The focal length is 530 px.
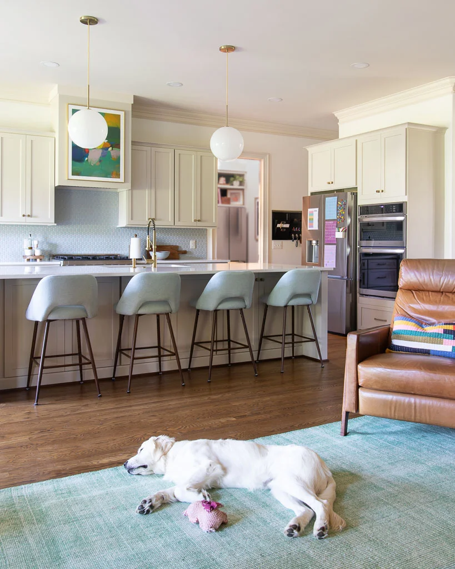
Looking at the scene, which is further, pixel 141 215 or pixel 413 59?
pixel 141 215

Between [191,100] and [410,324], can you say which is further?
[191,100]

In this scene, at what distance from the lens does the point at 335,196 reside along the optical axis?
621cm

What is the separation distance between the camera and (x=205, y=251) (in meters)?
7.14

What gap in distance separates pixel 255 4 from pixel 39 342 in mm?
2860

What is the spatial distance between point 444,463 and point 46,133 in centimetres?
509

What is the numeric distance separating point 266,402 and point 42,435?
1.43 meters

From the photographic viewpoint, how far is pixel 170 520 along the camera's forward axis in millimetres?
1990

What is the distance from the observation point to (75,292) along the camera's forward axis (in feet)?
11.4

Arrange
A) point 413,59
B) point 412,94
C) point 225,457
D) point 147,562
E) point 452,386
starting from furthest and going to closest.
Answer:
point 412,94, point 413,59, point 452,386, point 225,457, point 147,562

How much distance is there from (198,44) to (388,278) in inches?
119

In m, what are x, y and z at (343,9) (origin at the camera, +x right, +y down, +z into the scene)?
(0.84, -1.98, 3.80)

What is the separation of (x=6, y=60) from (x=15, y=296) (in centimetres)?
249

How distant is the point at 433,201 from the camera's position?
5531 mm

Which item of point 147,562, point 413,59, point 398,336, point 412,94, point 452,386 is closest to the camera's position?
point 147,562

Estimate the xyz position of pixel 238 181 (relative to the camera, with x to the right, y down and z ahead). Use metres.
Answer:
(0.22, -1.99, 10.23)

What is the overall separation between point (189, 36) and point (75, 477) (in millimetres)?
3486

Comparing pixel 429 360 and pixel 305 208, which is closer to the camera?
pixel 429 360

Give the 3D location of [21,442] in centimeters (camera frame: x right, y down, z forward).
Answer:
(-110, 84, 281)

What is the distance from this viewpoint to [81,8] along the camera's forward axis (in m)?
3.79

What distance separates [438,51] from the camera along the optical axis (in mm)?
4602

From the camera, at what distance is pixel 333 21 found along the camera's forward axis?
4016 millimetres

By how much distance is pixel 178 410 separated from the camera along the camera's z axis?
3355 mm
